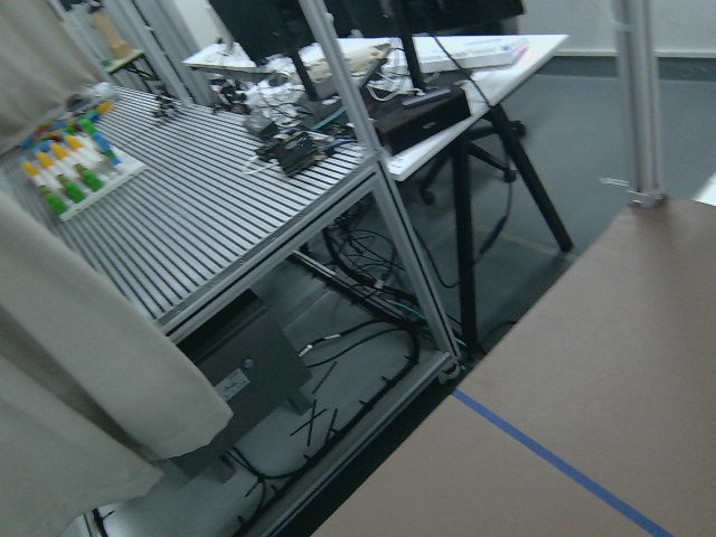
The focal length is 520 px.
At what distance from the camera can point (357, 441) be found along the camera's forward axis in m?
1.436

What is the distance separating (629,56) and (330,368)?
4.276 ft

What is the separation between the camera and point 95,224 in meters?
1.479

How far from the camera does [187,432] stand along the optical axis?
40.00 inches

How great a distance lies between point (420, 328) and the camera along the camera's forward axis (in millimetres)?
1624

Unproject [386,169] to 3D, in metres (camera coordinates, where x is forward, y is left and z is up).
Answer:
(1.206, -0.066, 0.235)

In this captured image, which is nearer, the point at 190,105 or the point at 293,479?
the point at 293,479

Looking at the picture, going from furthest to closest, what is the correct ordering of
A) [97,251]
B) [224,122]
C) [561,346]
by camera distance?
[224,122]
[97,251]
[561,346]

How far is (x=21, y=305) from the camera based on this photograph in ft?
2.661

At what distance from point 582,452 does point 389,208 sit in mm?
831

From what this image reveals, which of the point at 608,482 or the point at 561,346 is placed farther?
the point at 561,346

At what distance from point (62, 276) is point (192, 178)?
701mm

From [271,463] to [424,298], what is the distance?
652 millimetres

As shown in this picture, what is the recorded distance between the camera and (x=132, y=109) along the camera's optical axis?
233.7 centimetres

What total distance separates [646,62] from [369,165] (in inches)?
26.90

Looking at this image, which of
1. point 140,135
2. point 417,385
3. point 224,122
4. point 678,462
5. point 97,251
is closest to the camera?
point 678,462

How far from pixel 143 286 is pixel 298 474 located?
67.8cm

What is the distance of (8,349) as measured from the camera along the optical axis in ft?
2.730

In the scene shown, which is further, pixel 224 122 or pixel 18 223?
pixel 224 122

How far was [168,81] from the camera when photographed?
2054mm

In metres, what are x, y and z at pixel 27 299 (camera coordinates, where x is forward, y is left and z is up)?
(0.814, 0.520, -0.045)

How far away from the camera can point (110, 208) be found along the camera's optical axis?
5.011ft

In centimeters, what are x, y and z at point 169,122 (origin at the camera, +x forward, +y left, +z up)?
(195.6, 71.1, 55.8)
